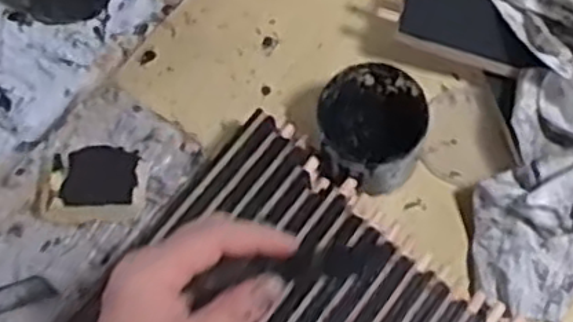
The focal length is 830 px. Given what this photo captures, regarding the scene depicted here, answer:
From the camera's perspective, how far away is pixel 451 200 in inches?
25.35

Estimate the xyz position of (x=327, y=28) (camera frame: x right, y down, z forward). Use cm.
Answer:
(3.4, -11.2, 69.6)

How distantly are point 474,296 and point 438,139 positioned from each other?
0.432ft

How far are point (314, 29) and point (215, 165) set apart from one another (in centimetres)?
16.5

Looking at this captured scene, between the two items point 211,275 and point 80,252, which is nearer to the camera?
point 211,275

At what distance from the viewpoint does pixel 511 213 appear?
599 mm

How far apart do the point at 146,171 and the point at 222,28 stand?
16.5 cm

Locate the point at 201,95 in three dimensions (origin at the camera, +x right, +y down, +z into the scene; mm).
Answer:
(-67, -53, 677)

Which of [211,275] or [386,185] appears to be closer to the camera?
[211,275]

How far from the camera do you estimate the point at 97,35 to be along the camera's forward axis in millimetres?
714

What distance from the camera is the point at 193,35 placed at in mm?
693

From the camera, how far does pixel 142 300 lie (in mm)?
410

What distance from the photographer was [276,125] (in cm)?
61.5

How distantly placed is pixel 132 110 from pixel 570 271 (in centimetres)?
33.5

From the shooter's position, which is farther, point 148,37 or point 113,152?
point 148,37

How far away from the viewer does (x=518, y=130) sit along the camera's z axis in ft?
1.92

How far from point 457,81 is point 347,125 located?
10.0 centimetres

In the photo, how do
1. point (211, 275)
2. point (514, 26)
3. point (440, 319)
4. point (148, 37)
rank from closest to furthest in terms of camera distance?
point (211, 275) < point (440, 319) < point (514, 26) < point (148, 37)

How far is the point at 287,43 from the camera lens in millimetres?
693

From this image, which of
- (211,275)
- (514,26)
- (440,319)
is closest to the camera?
(211,275)

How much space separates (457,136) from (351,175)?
98mm

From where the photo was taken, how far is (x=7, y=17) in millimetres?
716

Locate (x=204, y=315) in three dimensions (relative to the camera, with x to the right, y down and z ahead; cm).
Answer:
(-3.9, 7.4, 41.5)
